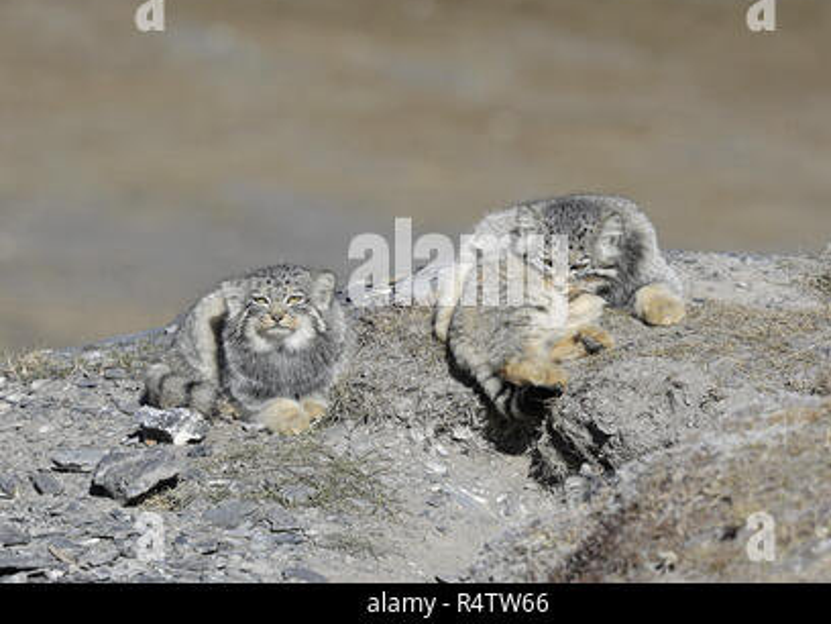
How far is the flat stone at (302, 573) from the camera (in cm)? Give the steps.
Edges: (282, 575), (327, 578)
Real span ≈ 30.3 cm
Span in the image = √((327 − 282)² + (578 − 575)²) = 45 px
Focal length ≈ 1290 px
Depth = focal length × real span / span in the image = 1290 × 30.3 / 45 = 868.6 cm
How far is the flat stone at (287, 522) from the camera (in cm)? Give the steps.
Edges: (267, 520), (302, 520)
Real span ≈ 26.4 cm
Span in the image = 302 − 267 = 35 px
Depth = focal length × real span / span in the image = 1290 × 26.4 / 35 = 973.0 cm
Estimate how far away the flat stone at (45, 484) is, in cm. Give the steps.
Edges: (30, 482), (61, 482)
Real span ≈ 25.8 cm
Span in the image = 61 − 30 = 31 px
Depth = focal length × real span / span in the image = 1290 × 25.8 / 31 = 1073.6 cm
